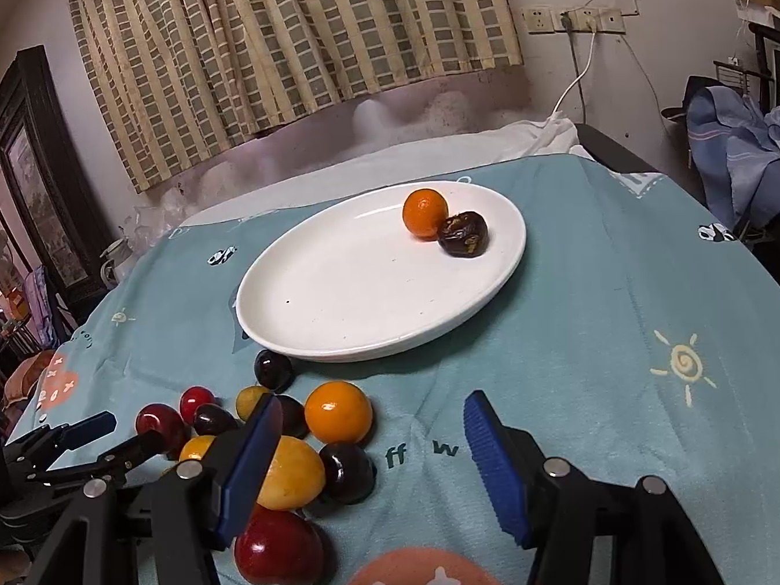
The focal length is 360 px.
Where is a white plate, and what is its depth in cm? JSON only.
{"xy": [345, 286], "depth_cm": 31.7}
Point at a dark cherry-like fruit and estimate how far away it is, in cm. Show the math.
Position in the image: (275, 372)
Endpoints: (255, 360), (292, 381)
Size in the image = √((292 - 255)² + (381 - 360)²) = 43 px
Real size ≈ 3.0 cm
Distance = focal length · real size / size in the image = 360 · 3.0 / 43 = 25.1 cm
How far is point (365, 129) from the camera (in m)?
1.03
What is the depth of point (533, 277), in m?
0.24
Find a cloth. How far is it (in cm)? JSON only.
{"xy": [622, 343], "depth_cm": 16.2}
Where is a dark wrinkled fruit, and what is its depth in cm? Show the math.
Position in the image: (461, 233)
Endpoints: (438, 234), (487, 234)
Size in the image = 487 - 438 = 49 px
Real size ≈ 4.2 cm
Distance = focal length · real size / size in the image = 360 · 4.2 / 49 = 30.9 cm
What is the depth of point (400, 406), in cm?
20.2
